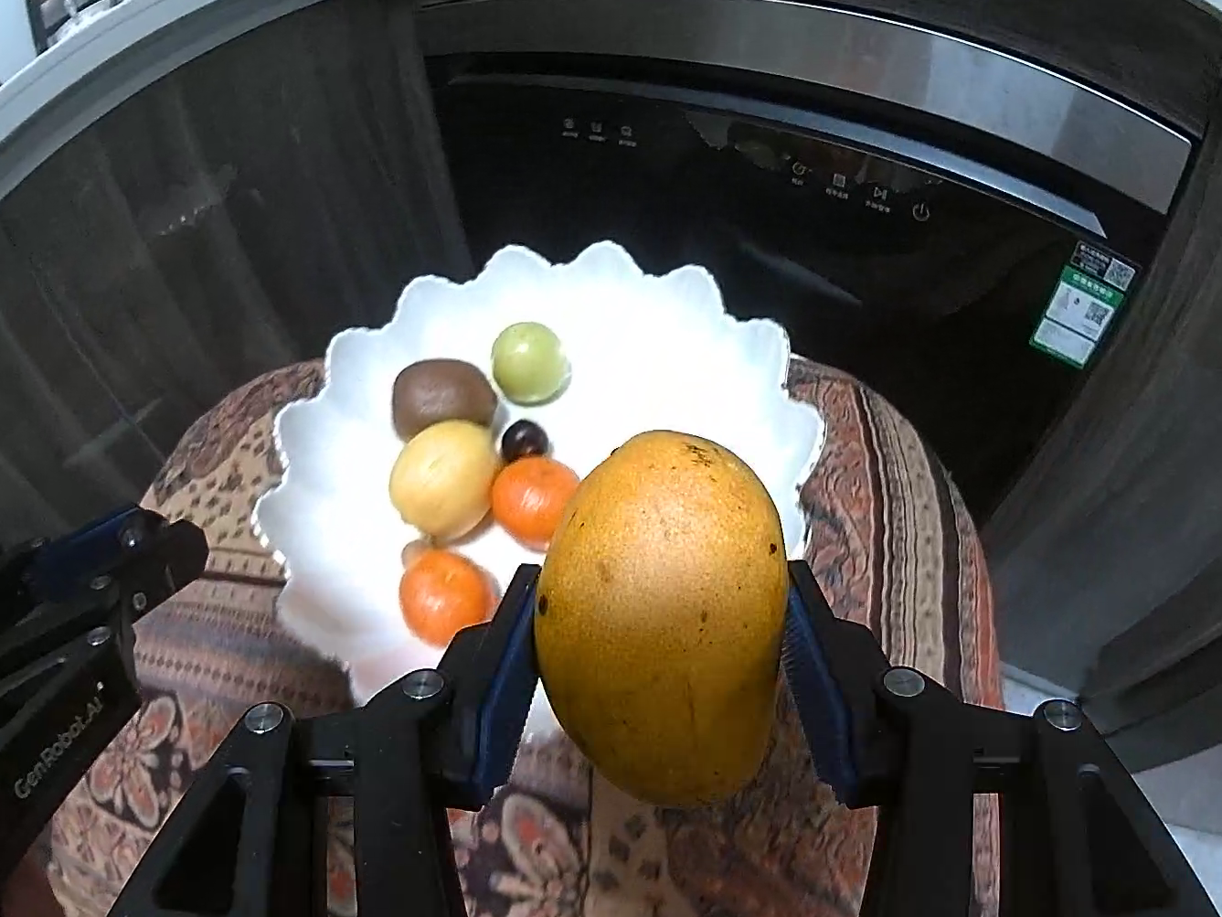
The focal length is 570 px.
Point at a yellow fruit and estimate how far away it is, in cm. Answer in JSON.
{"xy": [660, 591], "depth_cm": 8.9}
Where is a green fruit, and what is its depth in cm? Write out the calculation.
Pixel: (527, 364)
Edge pixels: (512, 326), (544, 402)
Span in the image = √((544 - 512)² + (402 - 326)²) = 82 px
Actual span ≈ 4.9 cm
Depth = focal length × actual span / span in the image = 570 × 4.9 / 82 = 34.1 cm
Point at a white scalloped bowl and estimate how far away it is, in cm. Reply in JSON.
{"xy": [654, 347], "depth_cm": 33.6}
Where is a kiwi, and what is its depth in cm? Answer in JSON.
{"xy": [431, 389], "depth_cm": 29.2}
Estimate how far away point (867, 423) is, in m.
0.335
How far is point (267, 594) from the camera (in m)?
0.269
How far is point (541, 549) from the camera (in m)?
0.270
